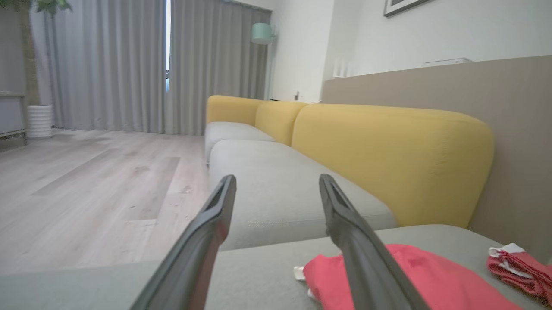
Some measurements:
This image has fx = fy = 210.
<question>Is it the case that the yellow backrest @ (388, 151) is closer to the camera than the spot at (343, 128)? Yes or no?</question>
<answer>yes</answer>
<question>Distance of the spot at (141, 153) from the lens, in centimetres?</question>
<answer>213.4cm</answer>
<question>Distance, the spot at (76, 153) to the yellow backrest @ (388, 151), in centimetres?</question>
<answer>252.6cm</answer>
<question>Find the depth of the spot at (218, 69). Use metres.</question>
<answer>3.265m</answer>
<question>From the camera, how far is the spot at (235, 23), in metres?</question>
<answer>3.168m</answer>
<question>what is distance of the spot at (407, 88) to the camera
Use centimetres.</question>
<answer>106.7cm</answer>
